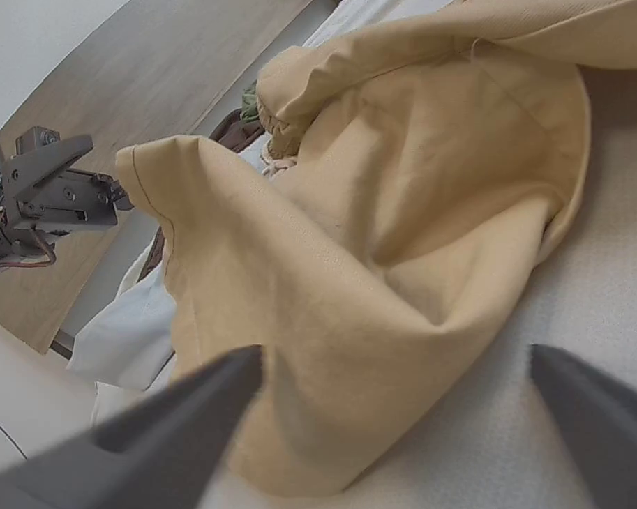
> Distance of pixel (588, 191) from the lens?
0.096 metres
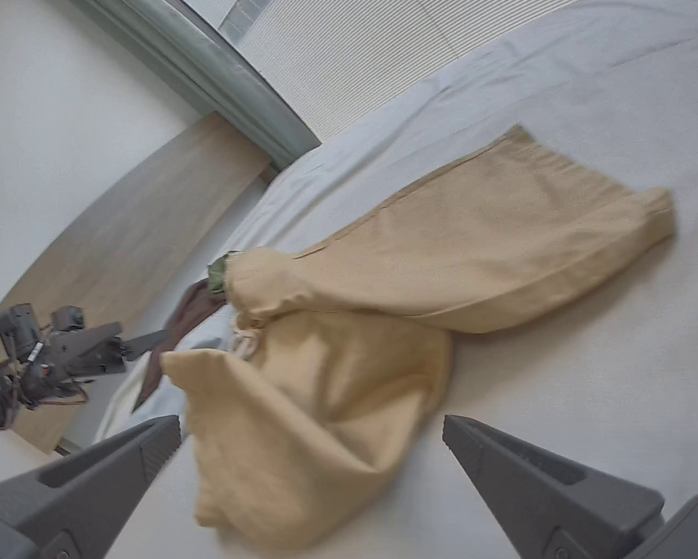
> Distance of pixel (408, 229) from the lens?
0.308 metres
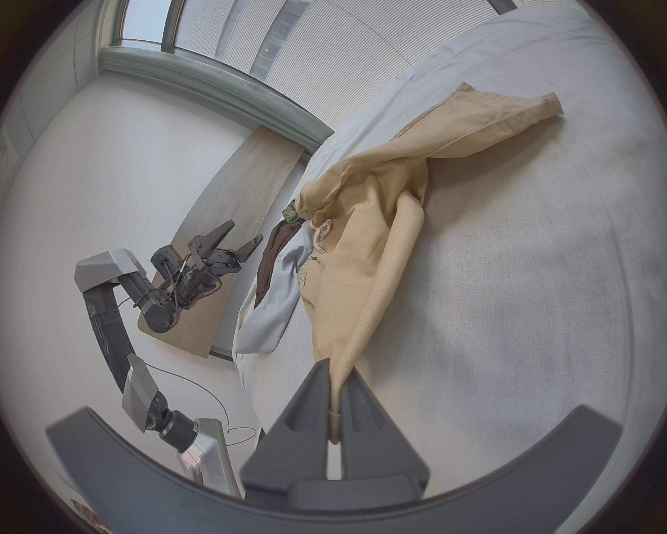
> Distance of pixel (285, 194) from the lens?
1.173 metres
